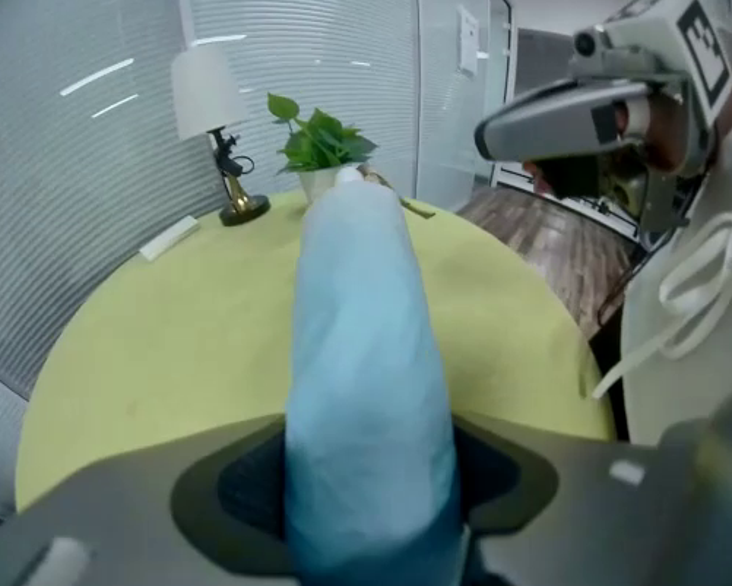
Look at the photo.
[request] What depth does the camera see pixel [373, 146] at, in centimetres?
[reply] Approximately 38.6 centimetres.
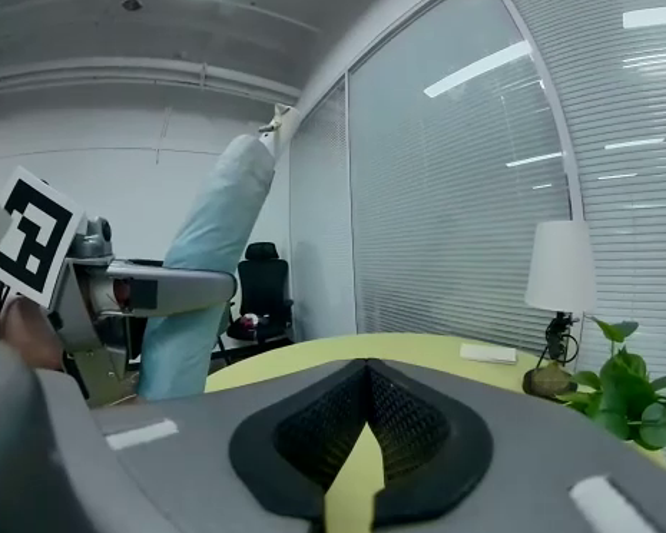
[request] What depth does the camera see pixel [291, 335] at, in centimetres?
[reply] Approximately 236.6 centimetres.
